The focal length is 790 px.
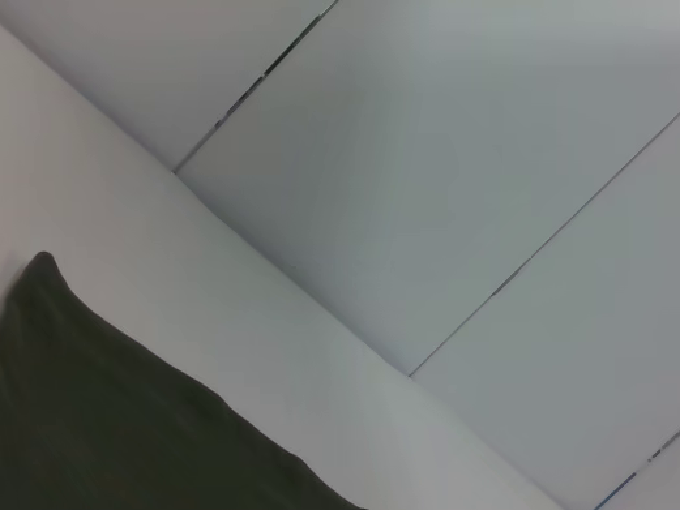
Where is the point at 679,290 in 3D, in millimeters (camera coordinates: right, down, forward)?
(438, 45, 1026)

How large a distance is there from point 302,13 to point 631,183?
0.447m

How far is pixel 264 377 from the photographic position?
591mm

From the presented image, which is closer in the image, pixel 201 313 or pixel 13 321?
pixel 13 321

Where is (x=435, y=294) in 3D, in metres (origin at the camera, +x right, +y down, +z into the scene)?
(0.118, 0.048, 0.979)

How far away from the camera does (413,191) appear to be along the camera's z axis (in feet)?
3.065

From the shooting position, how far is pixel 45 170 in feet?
1.893

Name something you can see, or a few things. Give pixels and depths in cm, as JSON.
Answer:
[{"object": "pale panelled wall", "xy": [494, 159], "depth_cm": 93.6}]

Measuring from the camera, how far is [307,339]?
2.543 ft

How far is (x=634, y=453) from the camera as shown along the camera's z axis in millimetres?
1097

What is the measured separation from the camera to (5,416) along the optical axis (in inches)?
12.56

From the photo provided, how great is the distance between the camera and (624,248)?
0.996 meters

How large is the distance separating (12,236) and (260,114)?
0.465 metres

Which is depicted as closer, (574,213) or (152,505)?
(152,505)

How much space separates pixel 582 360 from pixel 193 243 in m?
0.566

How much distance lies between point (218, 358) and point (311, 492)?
0.388 feet

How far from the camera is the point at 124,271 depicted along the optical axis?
21.33 inches

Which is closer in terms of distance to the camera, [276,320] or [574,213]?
[276,320]
